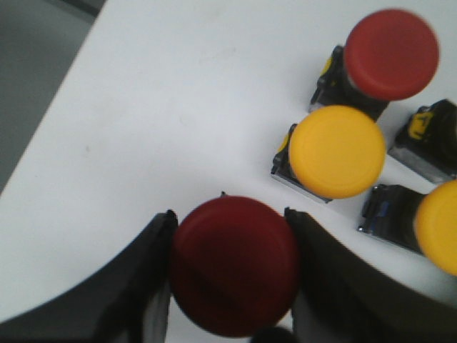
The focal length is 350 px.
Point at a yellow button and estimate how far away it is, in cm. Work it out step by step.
Location: (337, 151)
Endpoints: (288, 152), (385, 152)
Apparent size = 385 − 288 = 97 px
Real size ≈ 3.9 cm
Depth = focal length × real size / apparent size = 350 × 3.9 / 97 = 14.1 cm
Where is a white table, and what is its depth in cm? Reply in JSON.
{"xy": [164, 107], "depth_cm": 22.6}
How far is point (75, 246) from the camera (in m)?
0.216
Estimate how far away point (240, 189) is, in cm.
21.8
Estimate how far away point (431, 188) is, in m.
0.213
